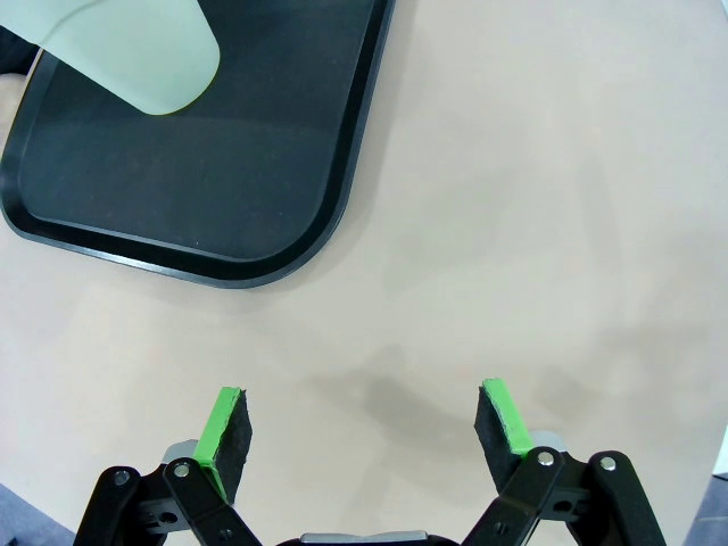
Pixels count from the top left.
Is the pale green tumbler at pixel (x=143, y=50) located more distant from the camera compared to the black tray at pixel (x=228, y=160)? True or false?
false
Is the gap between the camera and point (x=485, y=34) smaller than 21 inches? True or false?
true
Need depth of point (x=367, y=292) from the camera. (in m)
about 0.21 meters
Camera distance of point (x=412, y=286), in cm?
about 21 centimeters
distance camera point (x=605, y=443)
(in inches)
about 8 inches
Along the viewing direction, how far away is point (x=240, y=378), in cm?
about 21 centimeters
